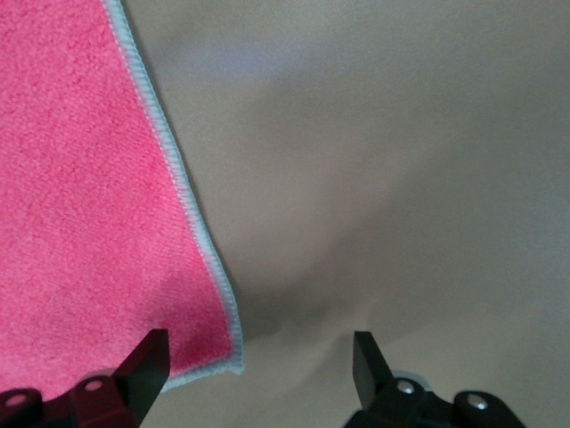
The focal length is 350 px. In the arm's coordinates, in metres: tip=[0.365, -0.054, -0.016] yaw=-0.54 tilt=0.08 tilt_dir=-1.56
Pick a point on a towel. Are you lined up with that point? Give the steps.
Towel: at (109, 259)
Where the gripper would land: (264, 340)
Offset right in the picture ≈ -0.061 m
Offset up in the picture ≈ 0.046 m
Picture right, in the arm's axes = (cos(yaw), sin(yaw)) = (cos(-0.54), sin(-0.54)) = (0.858, -0.514)
Picture up, in the arm's axes = (-sin(yaw), cos(yaw)) = (0.514, 0.858)
Move = offset right × picture right + offset up × picture up = -0.061 × (0.858, -0.514) + 0.046 × (0.514, 0.858) = (-0.029, 0.071) m
New position = tip + move = (0.365, -0.054) + (-0.029, 0.071) = (0.336, 0.017) m
Distance to move = √((-0.029)² + 0.071²) = 0.077 m
Lined up (within 0.02 m)? 0.077 ≥ 0.02, so no
